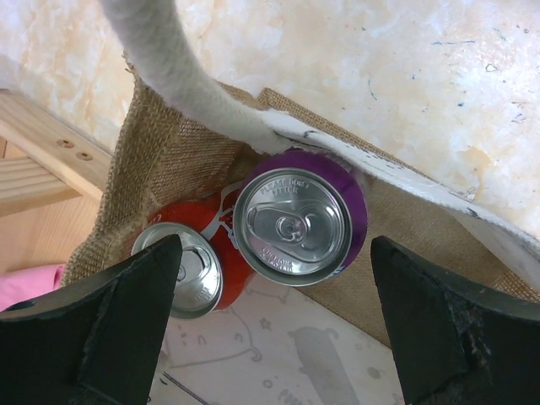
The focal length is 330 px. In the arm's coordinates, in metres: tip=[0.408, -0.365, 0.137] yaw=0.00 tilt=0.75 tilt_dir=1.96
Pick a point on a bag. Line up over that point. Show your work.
Bag: pixel (170, 159)
Spot straight below the gripper: (276, 245)
Offset right in the picture: about -0.047 m
Offset up in the picture: about 0.038 m
Picture right, in the arm's axes = (cos(yaw), sin(yaw)) = (cos(0.00), sin(0.00)) = (1.000, 0.000)
Picture up, in the arm's axes = (-sin(yaw), cos(yaw)) = (0.000, 1.000)
Move = offset right * picture right + offset up * picture up = -0.047 * (1.000, 0.000) + 0.038 * (0.000, 1.000) = (-0.047, 0.038) m
Goal = tip + move = (0.408, -0.365) + (-0.047, 0.038) = (0.361, -0.327) m
Length of the move = sqrt((-0.047)^2 + 0.038^2) = 0.060 m
Lined up before the move (within 0.02 m)? 0.060 >= 0.02, so no
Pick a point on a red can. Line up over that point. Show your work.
Red can: pixel (208, 215)
Spot straight below the gripper: (276, 245)
Offset right in the picture: about -0.042 m
Offset up in the picture: about 0.009 m
Picture right, in the arm's axes = (cos(yaw), sin(yaw)) = (cos(0.00), sin(0.00)) = (1.000, 0.000)
Picture up, in the arm's axes = (-sin(yaw), cos(yaw)) = (0.000, 1.000)
Move = offset right * picture right + offset up * picture up = -0.042 * (1.000, 0.000) + 0.009 * (0.000, 1.000) = (-0.042, 0.009) m
Goal = tip + move = (0.408, -0.365) + (-0.042, 0.009) = (0.366, -0.356) m
Length of the move = sqrt((-0.042)^2 + 0.009^2) = 0.043 m
Lined up before the move (within 0.02 m)? 0.043 >= 0.02, so no
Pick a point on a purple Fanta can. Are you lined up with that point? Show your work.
Purple Fanta can: pixel (300, 215)
Spot straight below the gripper: (276, 245)
Offset right in the picture: about 0.011 m
Offset up in the picture: about 0.015 m
Picture right, in the arm's axes = (cos(yaw), sin(yaw)) = (cos(0.00), sin(0.00)) = (1.000, 0.000)
Picture up, in the arm's axes = (-sin(yaw), cos(yaw)) = (0.000, 1.000)
Move = offset right * picture right + offset up * picture up = 0.011 * (1.000, 0.000) + 0.015 * (0.000, 1.000) = (0.011, 0.015) m
Goal = tip + move = (0.408, -0.365) + (0.011, 0.015) = (0.419, -0.350) m
Length of the move = sqrt(0.011^2 + 0.015^2) = 0.019 m
Lined up (within 0.02 m)? 0.019 < 0.02, so yes
